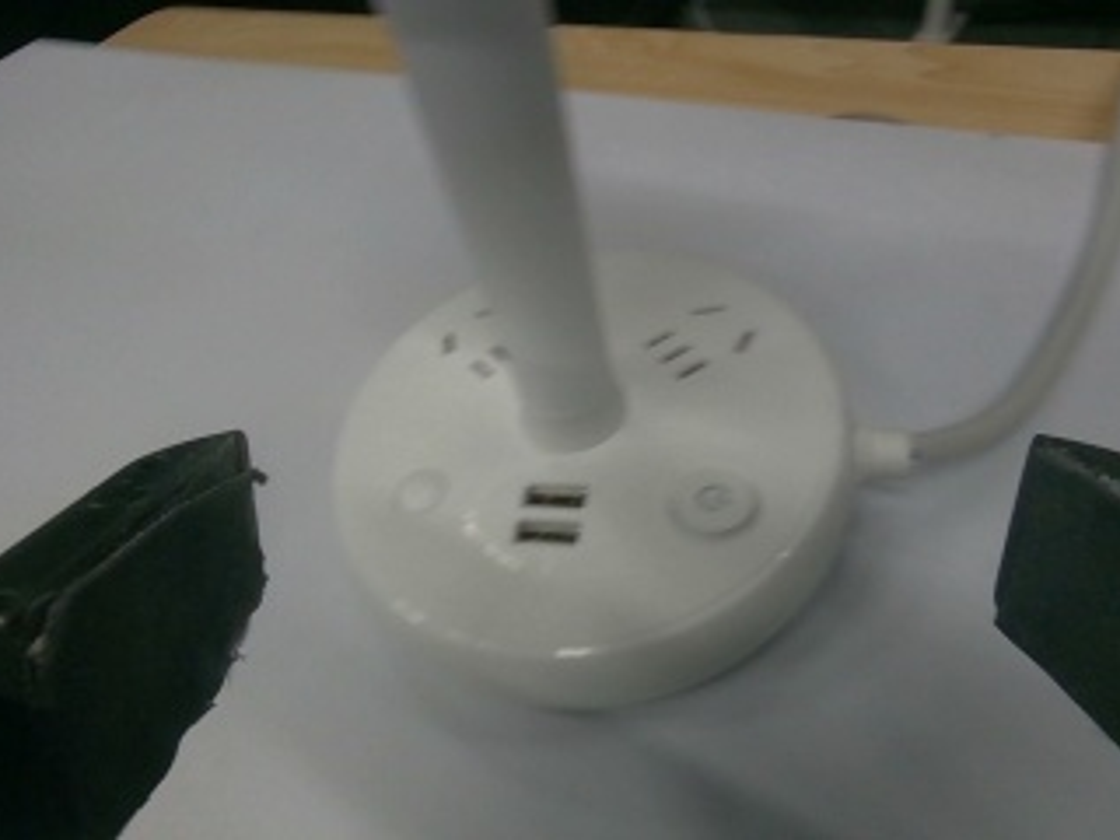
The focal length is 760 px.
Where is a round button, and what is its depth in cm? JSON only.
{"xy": [715, 498], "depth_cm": 14.8}
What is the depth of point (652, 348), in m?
0.18
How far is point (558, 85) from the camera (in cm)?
11.3
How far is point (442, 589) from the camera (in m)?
0.15
